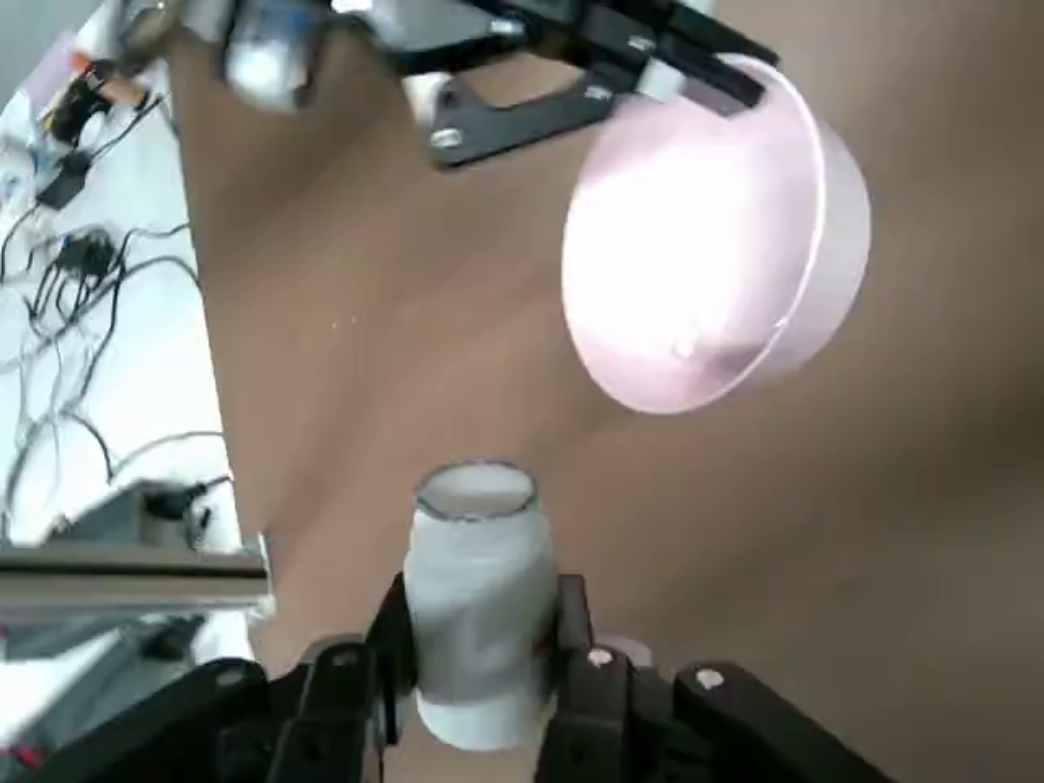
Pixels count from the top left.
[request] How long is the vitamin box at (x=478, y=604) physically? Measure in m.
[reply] It comes to about 0.062 m.
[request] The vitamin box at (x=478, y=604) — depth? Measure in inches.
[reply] I'd estimate 4.9 in.
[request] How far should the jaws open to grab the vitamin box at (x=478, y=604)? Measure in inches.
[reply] Close to 1.2 in.
